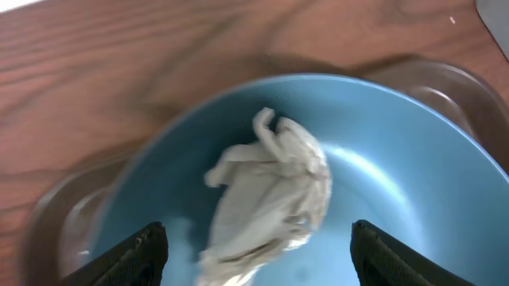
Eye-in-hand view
The fingertips would draw level with the dark brown serving tray at 444,86 after a forward move of 10.5 centimeters.
The left-right offset of the dark brown serving tray at 444,86 with respect to the end effector is 13.0 centimeters to the right.
